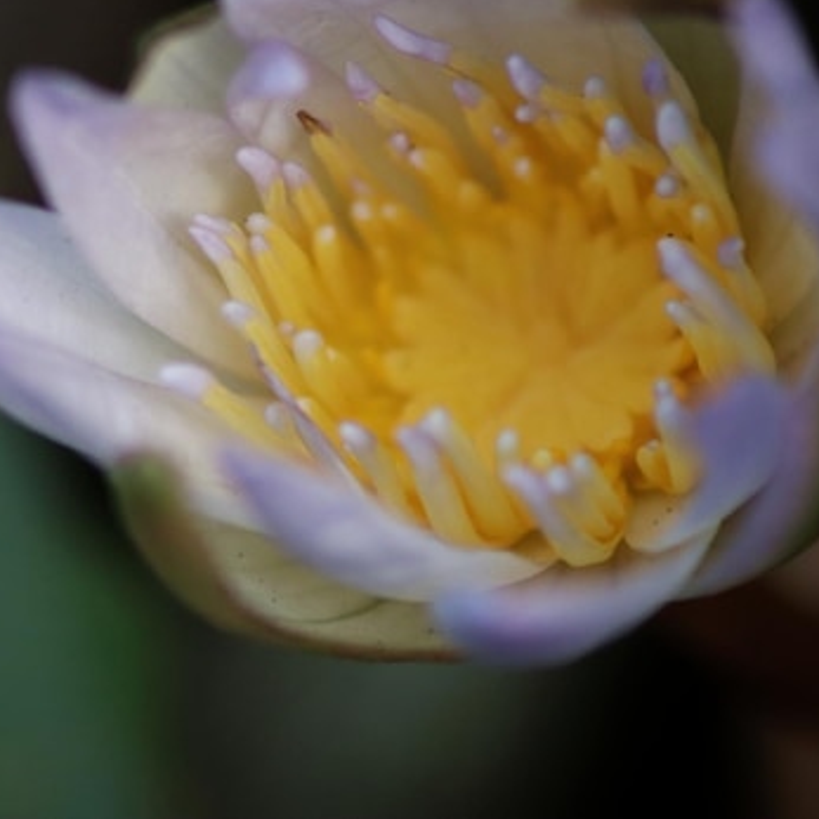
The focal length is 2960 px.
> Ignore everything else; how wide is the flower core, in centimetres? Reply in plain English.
Looks like 3.0 cm.
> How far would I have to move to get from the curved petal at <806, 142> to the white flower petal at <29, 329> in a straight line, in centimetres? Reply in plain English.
They're about 4.8 cm apart.
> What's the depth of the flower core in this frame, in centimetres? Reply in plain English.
18.6 cm.
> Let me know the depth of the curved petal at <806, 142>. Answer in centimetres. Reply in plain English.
It's roughly 14.8 cm from the lens.
